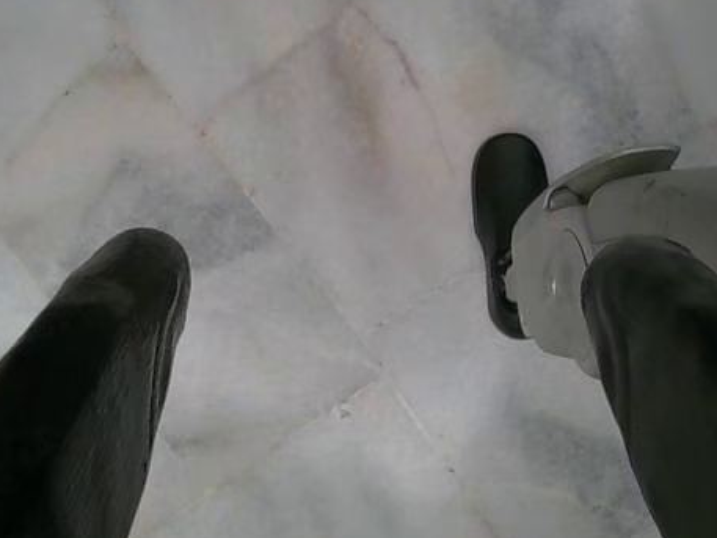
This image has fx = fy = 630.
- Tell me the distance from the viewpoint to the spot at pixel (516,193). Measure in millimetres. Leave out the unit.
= 541
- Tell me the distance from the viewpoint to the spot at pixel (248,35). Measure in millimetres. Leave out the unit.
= 564
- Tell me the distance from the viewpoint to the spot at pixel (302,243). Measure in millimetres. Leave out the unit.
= 602
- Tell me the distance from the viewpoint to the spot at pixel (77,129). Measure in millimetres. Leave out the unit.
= 594
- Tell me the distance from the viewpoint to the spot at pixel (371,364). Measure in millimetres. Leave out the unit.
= 620
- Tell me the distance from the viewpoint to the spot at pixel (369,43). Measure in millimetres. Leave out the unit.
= 557
